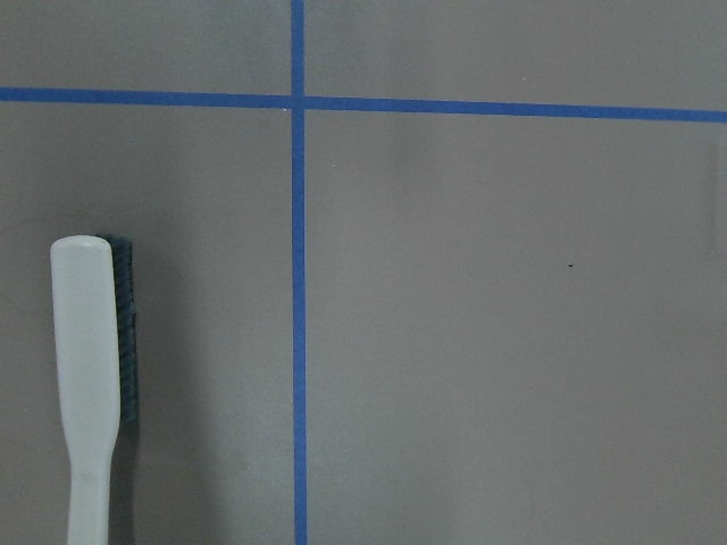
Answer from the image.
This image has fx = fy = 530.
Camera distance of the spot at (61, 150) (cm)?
39.0 cm
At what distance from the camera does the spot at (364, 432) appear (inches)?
16.8 in
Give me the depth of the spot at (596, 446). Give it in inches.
17.8 in
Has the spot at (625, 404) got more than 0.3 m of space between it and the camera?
yes
